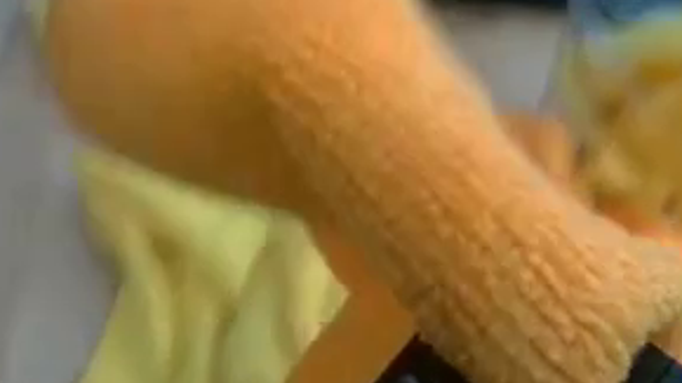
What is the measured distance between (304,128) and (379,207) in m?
0.017

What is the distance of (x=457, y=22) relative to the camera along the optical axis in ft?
1.948

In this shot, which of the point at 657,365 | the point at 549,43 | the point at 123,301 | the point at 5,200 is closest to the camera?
the point at 657,365

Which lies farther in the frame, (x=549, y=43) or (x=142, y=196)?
(x=549, y=43)

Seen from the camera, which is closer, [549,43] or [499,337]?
[499,337]

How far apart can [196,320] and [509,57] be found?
1.079 ft

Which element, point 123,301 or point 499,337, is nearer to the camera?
point 499,337

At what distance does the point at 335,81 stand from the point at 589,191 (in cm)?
37.5

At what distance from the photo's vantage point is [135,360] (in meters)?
0.343

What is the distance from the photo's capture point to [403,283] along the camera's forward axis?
84 mm

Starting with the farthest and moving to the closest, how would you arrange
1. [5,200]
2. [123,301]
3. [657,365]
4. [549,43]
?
[549,43], [5,200], [123,301], [657,365]

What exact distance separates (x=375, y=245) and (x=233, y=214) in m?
0.307

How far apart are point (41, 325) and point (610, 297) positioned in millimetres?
325

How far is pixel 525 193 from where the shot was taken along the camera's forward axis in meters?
0.083

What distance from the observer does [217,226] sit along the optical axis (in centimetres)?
38.2

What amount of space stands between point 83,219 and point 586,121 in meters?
0.291

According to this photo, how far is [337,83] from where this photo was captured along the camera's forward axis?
9.7cm

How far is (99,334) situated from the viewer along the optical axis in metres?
0.357

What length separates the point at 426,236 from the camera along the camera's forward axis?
0.082m

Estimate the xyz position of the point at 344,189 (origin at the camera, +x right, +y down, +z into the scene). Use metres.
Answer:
(0.001, 0.000, 0.091)

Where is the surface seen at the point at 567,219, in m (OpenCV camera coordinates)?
(0.025, 0.003, 0.081)

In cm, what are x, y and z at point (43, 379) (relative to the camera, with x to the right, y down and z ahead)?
(-12.1, 7.8, 33.8)

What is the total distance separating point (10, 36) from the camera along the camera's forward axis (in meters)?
0.497
